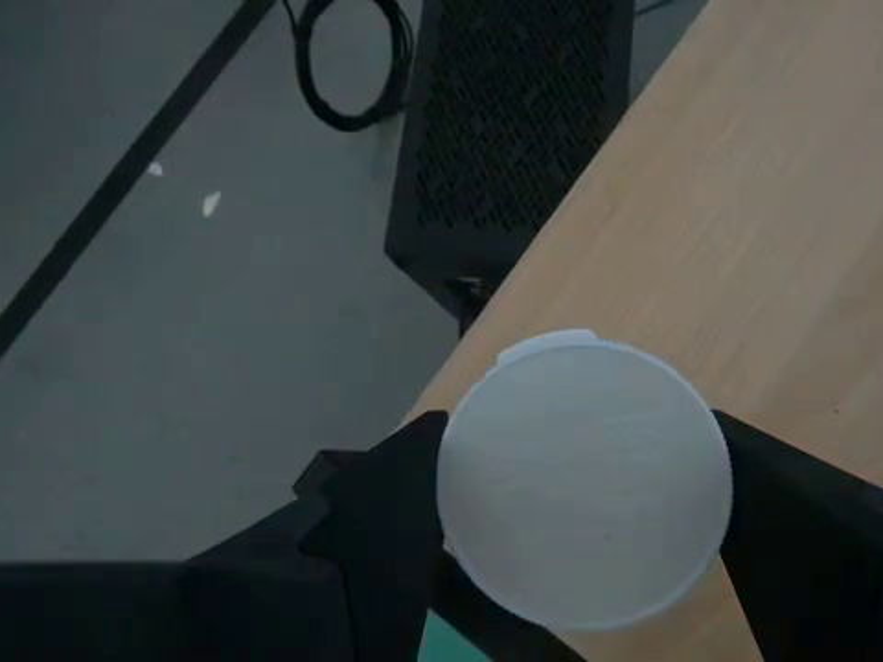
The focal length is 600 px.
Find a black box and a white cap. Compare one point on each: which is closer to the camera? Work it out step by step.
Black box: pixel (516, 127), depth ≈ 65.2 cm
White cap: pixel (584, 482), depth ≈ 8.6 cm
Comparison: 8.6 < 65.2
Closer: white cap
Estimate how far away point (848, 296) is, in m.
0.148
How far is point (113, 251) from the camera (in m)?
1.352
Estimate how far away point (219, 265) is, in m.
1.302
